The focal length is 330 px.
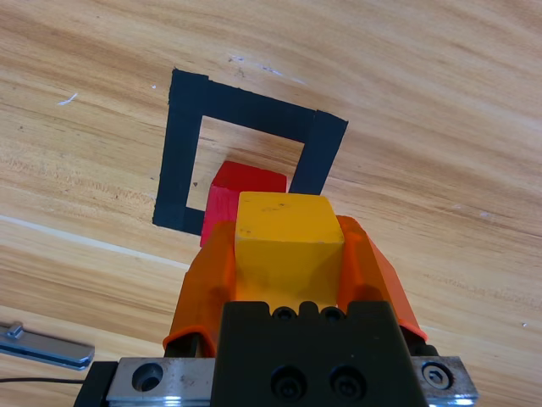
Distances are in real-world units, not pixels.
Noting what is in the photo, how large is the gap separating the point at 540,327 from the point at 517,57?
20.4 cm

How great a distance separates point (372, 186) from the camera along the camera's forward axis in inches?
8.17

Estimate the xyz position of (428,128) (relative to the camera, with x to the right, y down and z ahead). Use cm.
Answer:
(9.0, -4.7, 18.9)

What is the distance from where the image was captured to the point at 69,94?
19.2 centimetres

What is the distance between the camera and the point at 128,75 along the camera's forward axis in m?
0.186

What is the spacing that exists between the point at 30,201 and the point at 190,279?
0.610ft

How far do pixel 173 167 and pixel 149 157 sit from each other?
1.6 cm

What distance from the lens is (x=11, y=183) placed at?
22.1 cm

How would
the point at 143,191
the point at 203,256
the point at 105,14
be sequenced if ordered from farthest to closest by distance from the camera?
the point at 143,191 > the point at 105,14 > the point at 203,256

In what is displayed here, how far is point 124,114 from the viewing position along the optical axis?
0.196 metres

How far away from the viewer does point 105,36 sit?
177 mm

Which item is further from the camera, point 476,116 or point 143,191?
point 143,191

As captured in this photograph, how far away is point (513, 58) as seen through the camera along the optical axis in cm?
17.0

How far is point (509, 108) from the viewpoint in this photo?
18.2cm

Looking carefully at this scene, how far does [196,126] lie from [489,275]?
0.225 meters

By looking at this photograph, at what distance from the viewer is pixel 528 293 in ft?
0.782

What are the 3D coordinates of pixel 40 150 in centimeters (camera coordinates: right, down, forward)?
(-14.7, -3.8, 20.9)

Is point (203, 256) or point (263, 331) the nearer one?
point (263, 331)

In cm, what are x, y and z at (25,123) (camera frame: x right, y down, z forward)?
(-15.0, -5.3, 20.1)

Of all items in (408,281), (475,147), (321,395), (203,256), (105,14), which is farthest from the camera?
(408,281)

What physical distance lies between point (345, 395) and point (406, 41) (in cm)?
17.1

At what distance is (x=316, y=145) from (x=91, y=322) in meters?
0.236
